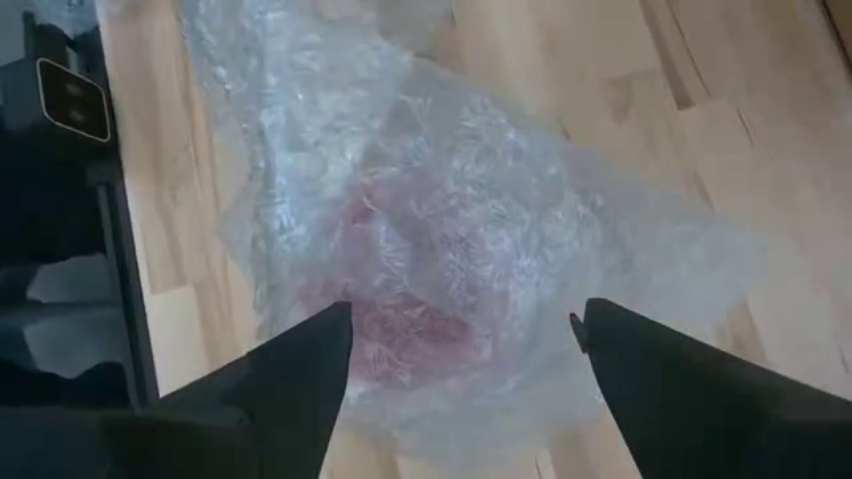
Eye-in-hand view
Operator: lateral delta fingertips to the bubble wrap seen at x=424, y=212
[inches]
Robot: Left 0.5 in.
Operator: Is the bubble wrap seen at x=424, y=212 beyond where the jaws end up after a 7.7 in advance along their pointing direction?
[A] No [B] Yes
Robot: [A]
